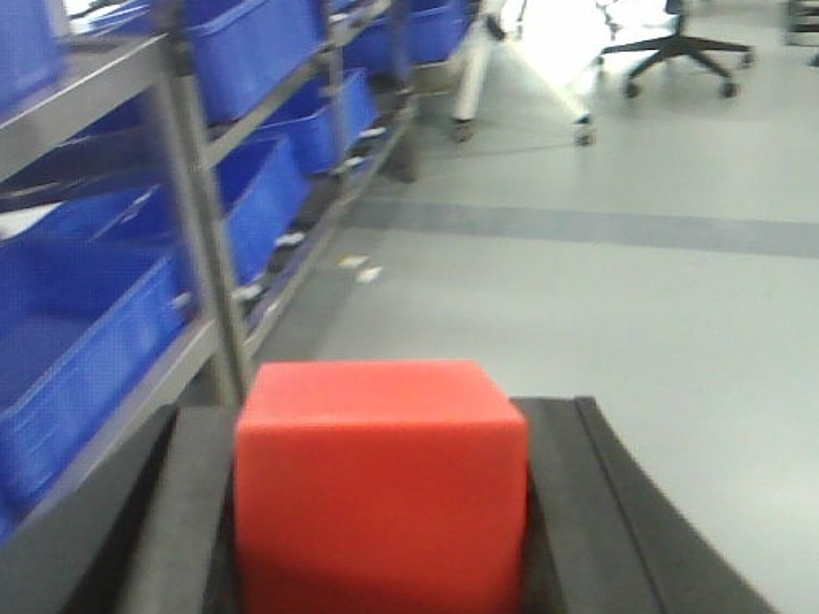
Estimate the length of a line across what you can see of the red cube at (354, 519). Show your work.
True size ≈ 3.2 cm
Edges: (236, 519), (524, 519)
Size in the image = 524 - 236 = 288 px
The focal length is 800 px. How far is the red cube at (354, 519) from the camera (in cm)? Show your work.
Depth = focal length × true size / size in the image = 800 × 3.2 / 288 = 8.9 cm
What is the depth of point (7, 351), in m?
1.334
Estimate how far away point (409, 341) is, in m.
1.911
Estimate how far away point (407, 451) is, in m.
0.087
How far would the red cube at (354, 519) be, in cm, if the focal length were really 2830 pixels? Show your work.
Depth = focal length × true size / size in the image = 2830 × 3.2 / 288 = 31.4 cm
